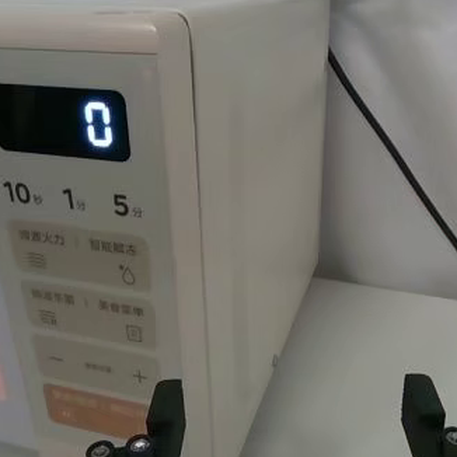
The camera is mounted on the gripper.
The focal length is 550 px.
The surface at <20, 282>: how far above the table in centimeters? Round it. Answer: 15 cm
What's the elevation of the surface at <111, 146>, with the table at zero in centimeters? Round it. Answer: 21 cm
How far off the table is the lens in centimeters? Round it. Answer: 26 cm
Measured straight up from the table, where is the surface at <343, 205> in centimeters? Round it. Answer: 7 cm
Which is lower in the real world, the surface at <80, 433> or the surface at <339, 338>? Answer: the surface at <339, 338>
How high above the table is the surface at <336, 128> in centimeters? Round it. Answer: 14 cm
